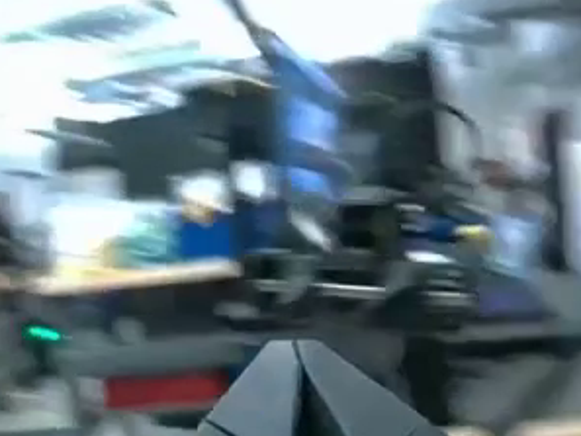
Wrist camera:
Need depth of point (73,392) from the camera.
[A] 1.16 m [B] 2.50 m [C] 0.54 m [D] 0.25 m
[B] 2.50 m
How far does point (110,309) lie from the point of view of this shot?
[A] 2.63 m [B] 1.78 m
[A] 2.63 m
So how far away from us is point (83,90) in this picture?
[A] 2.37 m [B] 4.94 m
[B] 4.94 m
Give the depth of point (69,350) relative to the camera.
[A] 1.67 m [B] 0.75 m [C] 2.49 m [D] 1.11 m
[C] 2.49 m
